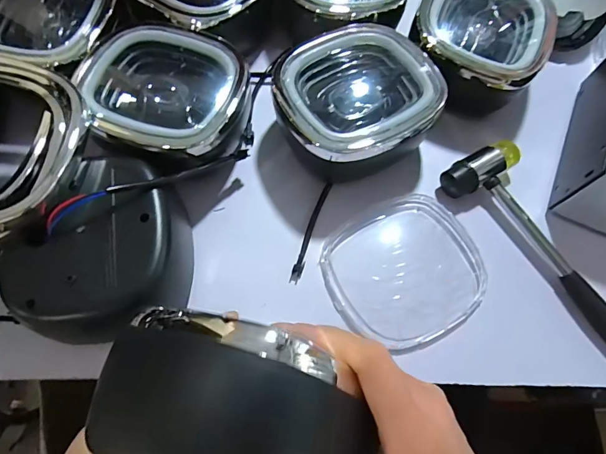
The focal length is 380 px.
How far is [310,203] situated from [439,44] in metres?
0.21

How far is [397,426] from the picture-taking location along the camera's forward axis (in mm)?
172

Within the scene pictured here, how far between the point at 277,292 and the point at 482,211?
221 millimetres

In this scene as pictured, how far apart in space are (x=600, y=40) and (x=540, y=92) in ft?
0.36

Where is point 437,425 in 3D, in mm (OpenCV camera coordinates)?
(64, 94, 180)

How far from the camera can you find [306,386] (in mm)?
174

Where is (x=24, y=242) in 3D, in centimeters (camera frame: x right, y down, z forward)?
(-20.8, 1.1, 28.4)

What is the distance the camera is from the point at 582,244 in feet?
1.50

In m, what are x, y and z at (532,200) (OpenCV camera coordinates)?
(0.242, -0.028, 0.402)

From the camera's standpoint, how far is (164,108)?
1.201 ft

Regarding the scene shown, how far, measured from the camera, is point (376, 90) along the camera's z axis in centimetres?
37.3

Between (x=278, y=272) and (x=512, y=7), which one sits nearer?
(x=278, y=272)

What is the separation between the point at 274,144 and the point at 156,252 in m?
0.18

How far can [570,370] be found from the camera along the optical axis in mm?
327

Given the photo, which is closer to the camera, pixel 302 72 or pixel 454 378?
pixel 454 378

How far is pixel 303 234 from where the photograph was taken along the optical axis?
0.37 meters

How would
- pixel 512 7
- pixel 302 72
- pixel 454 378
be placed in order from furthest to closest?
pixel 512 7
pixel 302 72
pixel 454 378

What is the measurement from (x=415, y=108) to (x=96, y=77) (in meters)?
0.29

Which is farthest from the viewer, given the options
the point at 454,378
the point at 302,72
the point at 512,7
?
the point at 512,7

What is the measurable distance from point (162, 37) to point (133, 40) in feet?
0.10

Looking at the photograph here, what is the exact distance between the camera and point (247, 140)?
408 mm

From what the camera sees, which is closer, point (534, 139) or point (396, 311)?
point (396, 311)

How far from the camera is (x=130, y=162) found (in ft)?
1.07
